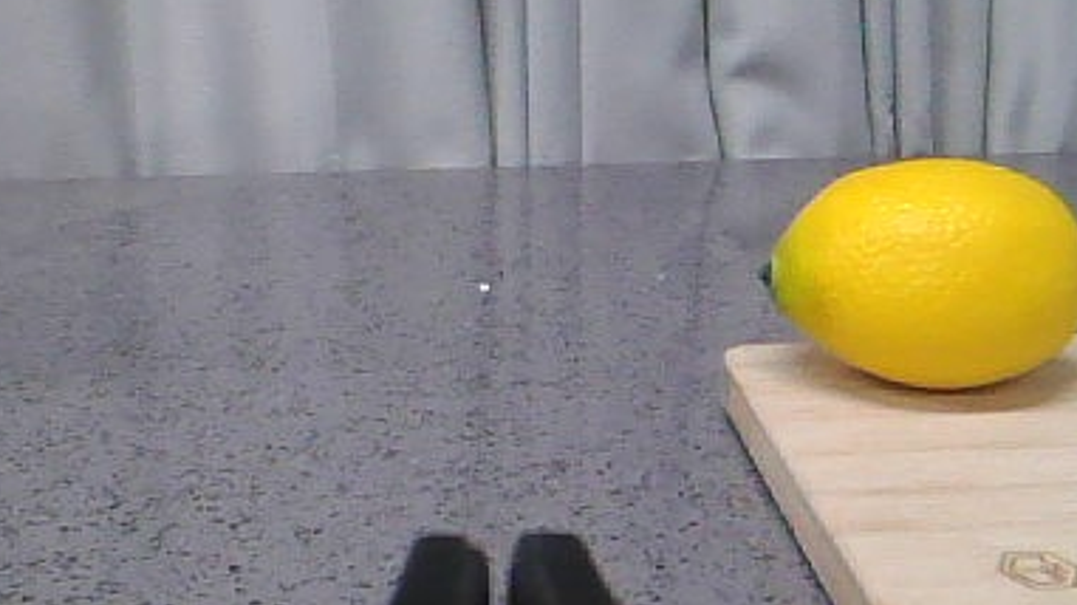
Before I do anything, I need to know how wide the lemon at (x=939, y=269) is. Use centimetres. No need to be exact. ~8 cm.
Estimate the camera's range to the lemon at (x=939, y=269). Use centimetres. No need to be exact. ~36 cm.
